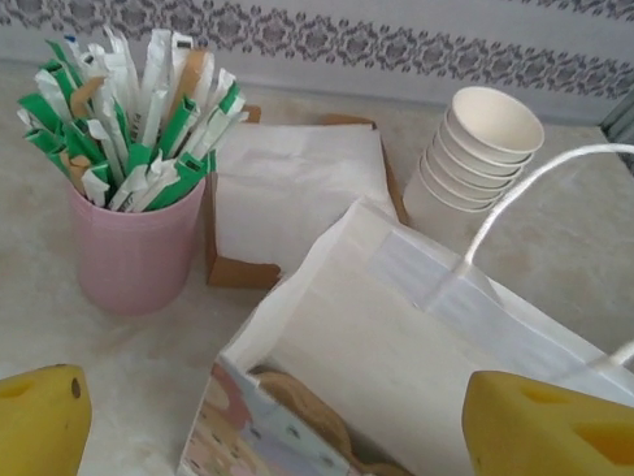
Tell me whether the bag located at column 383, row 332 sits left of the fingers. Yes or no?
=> No
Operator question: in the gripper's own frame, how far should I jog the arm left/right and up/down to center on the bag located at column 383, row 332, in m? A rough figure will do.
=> 0.07 m right, 0.14 m down
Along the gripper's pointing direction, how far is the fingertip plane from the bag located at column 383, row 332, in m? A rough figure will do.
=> 0.18 m
